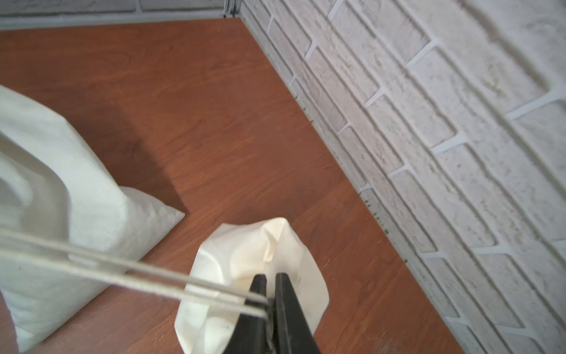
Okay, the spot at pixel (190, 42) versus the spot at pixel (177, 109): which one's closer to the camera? spot at pixel (177, 109)
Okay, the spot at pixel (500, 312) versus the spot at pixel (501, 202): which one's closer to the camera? spot at pixel (501, 202)
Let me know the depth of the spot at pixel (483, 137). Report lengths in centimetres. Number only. 29.3
